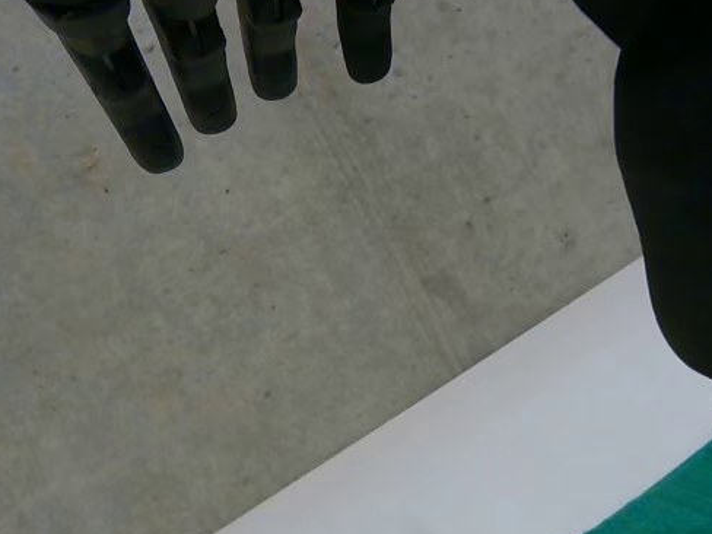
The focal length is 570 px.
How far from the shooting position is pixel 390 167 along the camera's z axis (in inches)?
26.93

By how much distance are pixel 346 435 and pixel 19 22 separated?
0.55m

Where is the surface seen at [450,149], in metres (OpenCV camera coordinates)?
(0.115, -0.142, 0.702)

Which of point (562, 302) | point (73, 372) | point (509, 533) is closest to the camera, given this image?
point (509, 533)

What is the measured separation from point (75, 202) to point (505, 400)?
18.81 inches

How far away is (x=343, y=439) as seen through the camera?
64.7 cm

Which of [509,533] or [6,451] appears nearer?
[509,533]

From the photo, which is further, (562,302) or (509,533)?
(562,302)

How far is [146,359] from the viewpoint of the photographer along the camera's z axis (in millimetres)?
612

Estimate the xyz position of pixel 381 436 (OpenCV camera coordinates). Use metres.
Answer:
(0.028, 0.186, 0.615)

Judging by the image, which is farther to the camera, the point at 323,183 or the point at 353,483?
the point at 323,183

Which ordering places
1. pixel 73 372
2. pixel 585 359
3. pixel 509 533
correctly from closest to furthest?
1. pixel 509 533
2. pixel 585 359
3. pixel 73 372

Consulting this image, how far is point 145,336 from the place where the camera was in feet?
2.01

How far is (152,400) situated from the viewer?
610 mm

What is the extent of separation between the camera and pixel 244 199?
64.6cm

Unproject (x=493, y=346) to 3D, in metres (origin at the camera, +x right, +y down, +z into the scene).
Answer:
(0.170, 0.098, 0.695)

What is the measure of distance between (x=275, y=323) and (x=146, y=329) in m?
0.14

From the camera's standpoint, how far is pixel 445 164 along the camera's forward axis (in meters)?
0.70

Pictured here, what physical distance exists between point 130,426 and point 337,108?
1.374 feet

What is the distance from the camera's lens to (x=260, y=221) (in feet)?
2.12

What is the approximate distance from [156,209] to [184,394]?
201mm

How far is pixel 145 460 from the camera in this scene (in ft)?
1.98

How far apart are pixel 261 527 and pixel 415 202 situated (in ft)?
1.29
